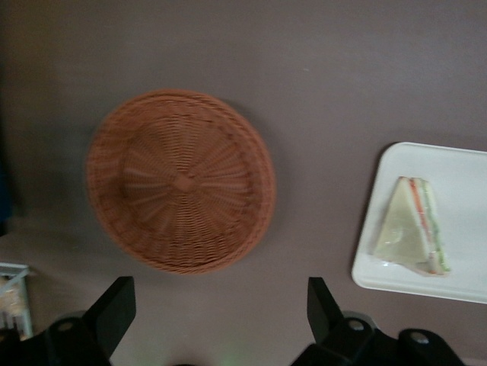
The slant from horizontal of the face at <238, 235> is 58 deg.
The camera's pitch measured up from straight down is 17 deg.
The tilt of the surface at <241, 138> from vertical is 33 deg.
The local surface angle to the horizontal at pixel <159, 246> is 45 deg.
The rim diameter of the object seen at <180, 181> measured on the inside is 27.5 centimetres.
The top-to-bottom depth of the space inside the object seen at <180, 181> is 4.4 centimetres.
